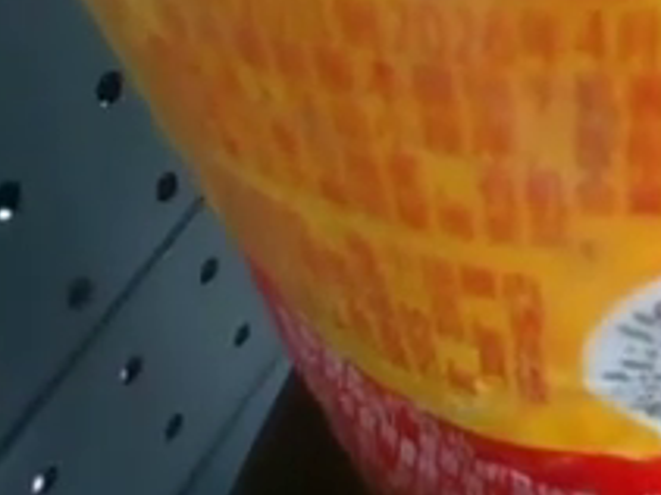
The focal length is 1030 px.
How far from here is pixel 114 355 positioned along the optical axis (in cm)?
19.4

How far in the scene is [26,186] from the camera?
0.17 meters

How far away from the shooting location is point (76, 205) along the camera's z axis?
0.17 metres

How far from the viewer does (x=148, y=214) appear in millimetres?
190

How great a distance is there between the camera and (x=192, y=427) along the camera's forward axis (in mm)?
223

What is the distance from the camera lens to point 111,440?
20.1 cm

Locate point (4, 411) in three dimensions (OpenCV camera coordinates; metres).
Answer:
(-0.051, 0.027, 0.176)

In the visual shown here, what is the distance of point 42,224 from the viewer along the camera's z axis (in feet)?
0.56

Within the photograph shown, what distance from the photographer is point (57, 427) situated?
0.19 meters

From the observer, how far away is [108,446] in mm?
201
